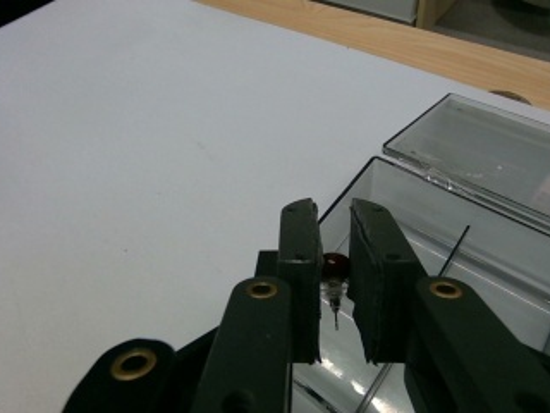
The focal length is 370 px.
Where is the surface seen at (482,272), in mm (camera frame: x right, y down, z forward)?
(116, 37, 200)

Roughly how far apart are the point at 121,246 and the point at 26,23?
0.408m

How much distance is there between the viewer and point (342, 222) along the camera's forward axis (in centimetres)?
21.1

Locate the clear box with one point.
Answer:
(487,250)

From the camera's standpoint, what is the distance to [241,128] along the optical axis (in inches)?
12.18

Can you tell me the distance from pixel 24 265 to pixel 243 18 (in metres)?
0.330

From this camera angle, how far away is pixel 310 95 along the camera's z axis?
12.72 inches

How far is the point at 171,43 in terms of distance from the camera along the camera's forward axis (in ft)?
1.348

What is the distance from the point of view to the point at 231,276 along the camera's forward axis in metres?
0.228

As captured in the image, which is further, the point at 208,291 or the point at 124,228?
the point at 124,228

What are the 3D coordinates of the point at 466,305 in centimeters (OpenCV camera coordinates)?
(3.3, 1.7, 6.1)

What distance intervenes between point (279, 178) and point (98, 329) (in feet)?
0.483

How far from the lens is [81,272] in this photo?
0.246 meters

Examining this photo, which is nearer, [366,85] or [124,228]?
[124,228]

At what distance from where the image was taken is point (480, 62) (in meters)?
0.345

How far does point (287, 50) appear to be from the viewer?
37.2 centimetres

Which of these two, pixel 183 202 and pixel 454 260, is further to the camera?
pixel 183 202

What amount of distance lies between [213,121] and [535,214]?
242 millimetres
